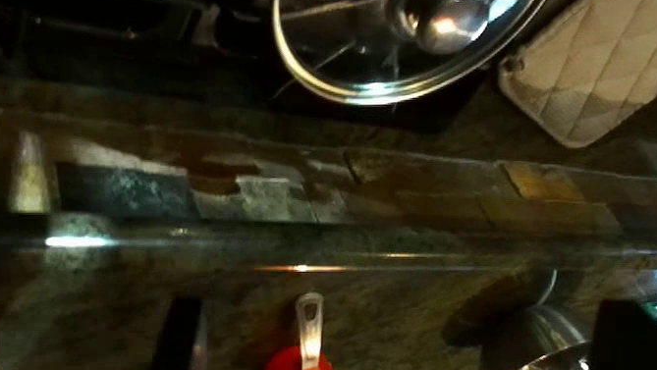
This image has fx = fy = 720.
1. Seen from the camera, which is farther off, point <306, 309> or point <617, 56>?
Point <617, 56>, it's more distant.
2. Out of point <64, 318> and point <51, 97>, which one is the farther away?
Point <51, 97>, I'd say.
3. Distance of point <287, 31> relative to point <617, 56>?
Approximately 380 mm.
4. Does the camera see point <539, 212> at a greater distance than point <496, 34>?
yes
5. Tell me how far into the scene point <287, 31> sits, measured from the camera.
Around 447 mm.
